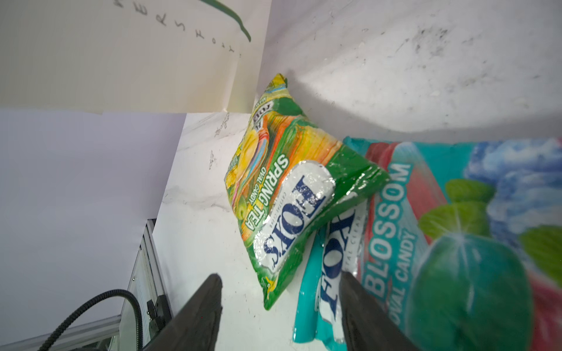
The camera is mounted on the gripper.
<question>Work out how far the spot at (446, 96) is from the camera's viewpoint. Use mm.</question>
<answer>Roughly 112 mm.</answer>
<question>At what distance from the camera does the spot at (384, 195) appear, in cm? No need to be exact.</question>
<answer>Maybe 10 cm.</answer>
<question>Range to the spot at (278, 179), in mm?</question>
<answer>Around 140 mm.</answer>
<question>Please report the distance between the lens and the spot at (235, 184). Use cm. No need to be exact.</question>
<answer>Looks like 19 cm.</answer>
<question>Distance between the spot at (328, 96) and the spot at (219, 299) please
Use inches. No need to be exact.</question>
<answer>~6 in</answer>
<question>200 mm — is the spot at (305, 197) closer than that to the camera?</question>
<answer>Yep.</answer>
